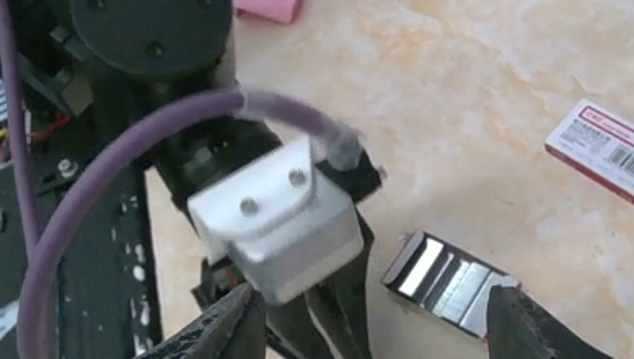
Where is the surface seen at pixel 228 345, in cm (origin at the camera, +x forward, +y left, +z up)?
(11.7, 1.4, -2.7)

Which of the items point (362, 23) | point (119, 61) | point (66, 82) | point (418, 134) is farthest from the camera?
point (362, 23)

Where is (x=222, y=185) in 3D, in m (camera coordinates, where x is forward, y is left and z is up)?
(0.250, 0.032, -0.002)

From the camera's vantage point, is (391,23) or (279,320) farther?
(391,23)

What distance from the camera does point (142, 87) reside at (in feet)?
0.88

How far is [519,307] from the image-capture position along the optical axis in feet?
0.40

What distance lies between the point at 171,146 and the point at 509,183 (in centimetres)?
20.8

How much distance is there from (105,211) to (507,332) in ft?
1.47

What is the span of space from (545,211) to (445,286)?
7.5 centimetres

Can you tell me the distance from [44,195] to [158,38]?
0.33 meters

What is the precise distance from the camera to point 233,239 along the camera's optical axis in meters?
0.24

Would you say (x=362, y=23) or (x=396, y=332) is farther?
(x=362, y=23)

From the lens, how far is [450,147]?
1.483 feet

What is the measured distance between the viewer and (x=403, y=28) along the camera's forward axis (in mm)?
525

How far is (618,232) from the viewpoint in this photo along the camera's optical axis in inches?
14.93

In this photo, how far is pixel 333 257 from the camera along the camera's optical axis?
0.819 feet

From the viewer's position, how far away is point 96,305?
484 mm

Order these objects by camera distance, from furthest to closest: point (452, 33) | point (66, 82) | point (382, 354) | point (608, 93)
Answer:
point (452, 33) → point (608, 93) → point (382, 354) → point (66, 82)

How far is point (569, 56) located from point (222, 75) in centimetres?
27.7

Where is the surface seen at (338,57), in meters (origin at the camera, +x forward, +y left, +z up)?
(0.533, -0.017, 0.090)

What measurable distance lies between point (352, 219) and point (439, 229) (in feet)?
0.62

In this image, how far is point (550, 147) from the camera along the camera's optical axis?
0.42m

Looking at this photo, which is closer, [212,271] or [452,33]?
[212,271]
